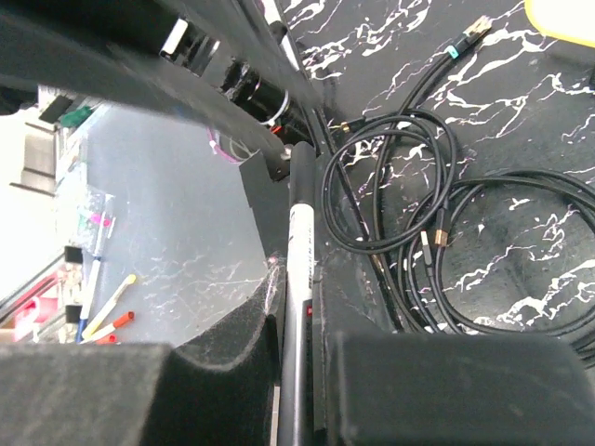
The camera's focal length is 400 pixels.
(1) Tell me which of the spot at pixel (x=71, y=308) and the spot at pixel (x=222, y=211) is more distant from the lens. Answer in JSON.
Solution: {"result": "spot at pixel (x=71, y=308)"}
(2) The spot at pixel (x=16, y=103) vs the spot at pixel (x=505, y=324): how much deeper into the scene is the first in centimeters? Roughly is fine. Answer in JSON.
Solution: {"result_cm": 98}
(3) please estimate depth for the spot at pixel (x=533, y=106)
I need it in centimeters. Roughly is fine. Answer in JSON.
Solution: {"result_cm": 33}
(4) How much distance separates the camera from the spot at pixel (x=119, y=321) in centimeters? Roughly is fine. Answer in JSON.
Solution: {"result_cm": 60}
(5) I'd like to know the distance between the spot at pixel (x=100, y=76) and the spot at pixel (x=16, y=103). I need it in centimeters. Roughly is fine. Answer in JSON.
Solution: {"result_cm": 143}
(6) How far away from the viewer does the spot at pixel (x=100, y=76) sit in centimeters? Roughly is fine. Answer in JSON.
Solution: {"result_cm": 14}
